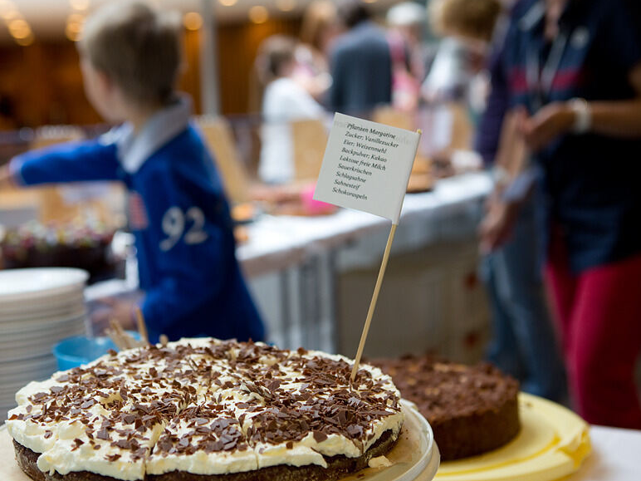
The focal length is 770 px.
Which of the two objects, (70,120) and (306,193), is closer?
(306,193)

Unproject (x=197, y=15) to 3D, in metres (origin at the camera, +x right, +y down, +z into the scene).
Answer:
(-2.48, -4.53, 15.49)

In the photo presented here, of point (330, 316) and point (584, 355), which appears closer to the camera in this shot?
point (584, 355)

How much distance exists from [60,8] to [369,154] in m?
14.6

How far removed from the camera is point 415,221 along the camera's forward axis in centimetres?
382

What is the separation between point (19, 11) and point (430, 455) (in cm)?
1525

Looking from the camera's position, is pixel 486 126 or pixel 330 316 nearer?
pixel 486 126

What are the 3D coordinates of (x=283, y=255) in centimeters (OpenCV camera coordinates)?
(-14, 6, 300)

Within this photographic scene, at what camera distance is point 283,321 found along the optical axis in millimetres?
4110

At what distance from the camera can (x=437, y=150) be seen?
5.29 metres

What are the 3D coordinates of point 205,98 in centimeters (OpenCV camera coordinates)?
(-202, -250, 1352)

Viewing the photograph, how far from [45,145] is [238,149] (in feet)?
3.70

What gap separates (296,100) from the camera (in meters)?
5.33

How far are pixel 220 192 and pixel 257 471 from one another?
1323 mm

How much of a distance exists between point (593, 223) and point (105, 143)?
1.46 m

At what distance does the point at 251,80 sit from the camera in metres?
16.8

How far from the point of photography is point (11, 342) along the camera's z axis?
127 cm

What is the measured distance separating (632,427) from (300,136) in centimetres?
271

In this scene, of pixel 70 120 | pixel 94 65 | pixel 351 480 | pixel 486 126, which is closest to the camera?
pixel 351 480

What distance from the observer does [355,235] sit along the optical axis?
352 centimetres

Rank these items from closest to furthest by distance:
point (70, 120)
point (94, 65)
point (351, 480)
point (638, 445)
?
point (351, 480) < point (638, 445) < point (94, 65) < point (70, 120)

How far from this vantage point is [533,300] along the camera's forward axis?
348cm

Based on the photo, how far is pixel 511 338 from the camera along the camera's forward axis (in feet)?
13.3
